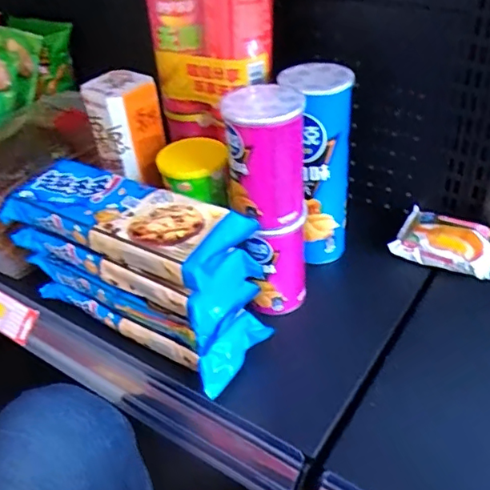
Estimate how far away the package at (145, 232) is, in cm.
48.4
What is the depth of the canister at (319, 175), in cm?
58.1
